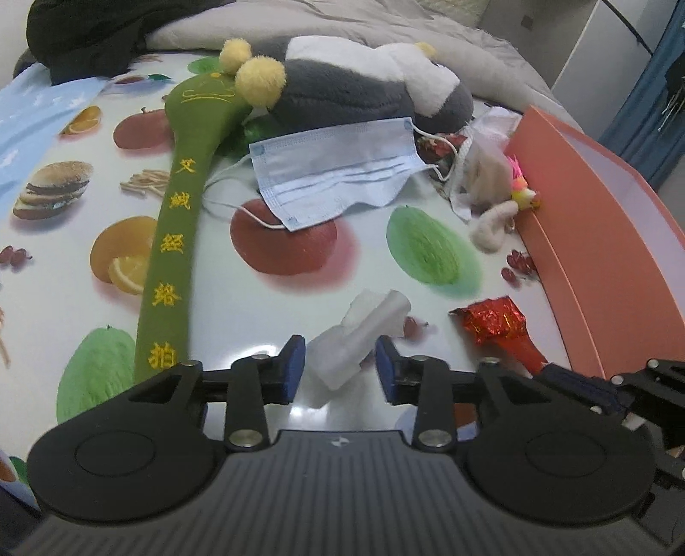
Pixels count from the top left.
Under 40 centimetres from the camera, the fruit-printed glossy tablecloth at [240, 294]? yes
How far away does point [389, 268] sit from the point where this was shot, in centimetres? Its depth is about 25.2 centimetres.
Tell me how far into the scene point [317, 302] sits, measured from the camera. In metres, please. That's 0.220 metres.
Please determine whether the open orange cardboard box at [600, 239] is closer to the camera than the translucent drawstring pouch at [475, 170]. yes
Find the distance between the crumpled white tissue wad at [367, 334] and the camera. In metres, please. 0.163 metres, roughly.
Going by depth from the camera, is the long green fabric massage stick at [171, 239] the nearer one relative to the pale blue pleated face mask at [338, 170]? yes
